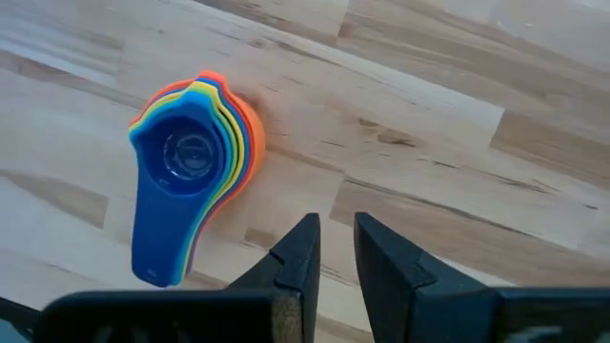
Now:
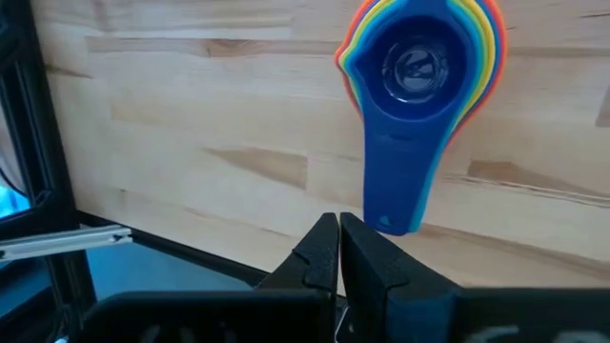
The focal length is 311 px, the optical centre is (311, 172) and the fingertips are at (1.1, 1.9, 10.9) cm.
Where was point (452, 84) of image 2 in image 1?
[211, 174]
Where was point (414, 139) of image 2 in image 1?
[175, 209]
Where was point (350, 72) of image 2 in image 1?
[133, 144]
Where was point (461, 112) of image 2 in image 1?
[214, 197]
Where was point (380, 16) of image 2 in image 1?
[161, 109]
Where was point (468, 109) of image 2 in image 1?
[221, 195]
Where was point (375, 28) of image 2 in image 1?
[157, 116]
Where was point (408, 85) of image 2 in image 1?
[186, 163]
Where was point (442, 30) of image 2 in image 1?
[206, 132]
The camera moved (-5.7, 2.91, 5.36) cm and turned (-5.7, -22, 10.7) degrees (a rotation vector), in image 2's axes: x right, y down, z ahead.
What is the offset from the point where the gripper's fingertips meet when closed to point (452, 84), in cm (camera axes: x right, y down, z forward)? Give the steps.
Match in image 1: (211, 174)
Lens distortion: small
Without the rotation = (211, 174) rotated by (5.7, 22, -10.7) degrees = (332, 150)
Disparity in x = 332 - 452 = -120 px
Pixels from centre = 332 - 311 = 21 px
Depth = (focal length * move right - pixels from centre * move ahead) / disparity = (311 * (-5.7) - 21 * 5.36) / (-120) = (-1772.7 - 112.56) / (-120) = -1885.26 / (-120) = 15.7 cm
Right of the camera = (x - centre x) * depth / focal length = (452 - 311) * 15.7 / 311 = 7.1 cm
Down from the camera = (y - centre y) * depth / focal length = (84 - 172) * 15.7 / 311 = -4.4 cm
Offset = (right, down, depth) - fingertips = (7.1, -4.4, 15.7) - (1.1, 1.9, 10.9) = (6.0, -6.3, 4.8) cm
Between the fingers? no
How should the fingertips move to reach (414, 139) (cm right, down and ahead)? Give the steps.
Match in image 1: (175, 209)
Lens distortion: small
Without the rotation = (175, 209) rotated by (5.7, 22, -10.7) degrees = (308, 188)
Disparity in x = 308 - 414 = -106 px
Pixels from centre = 308 - 311 = -3 px
Depth = (focal length * move right - pixels from centre * move ahead) / disparity = (311 * (-5.7) - (-3) * 5.36) / (-106) = (-1772.7 - (-16.08)) / (-106) = -1756.62 / (-106) = 16.6 cm
Right of the camera = (x - centre x) * depth / focal length = (414 - 311) * 16.6 / 311 = 5.5 cm
Down from the camera = (y - centre y) * depth / focal length = (139 - 172) * 16.6 / 311 = -1.8 cm
Offset = (right, down, depth) - fingertips = (5.5, -1.8, 16.6) - (1.1, 1.9, 10.9) = (4.4, -3.7, 5.7) cm
Between the fingers? no
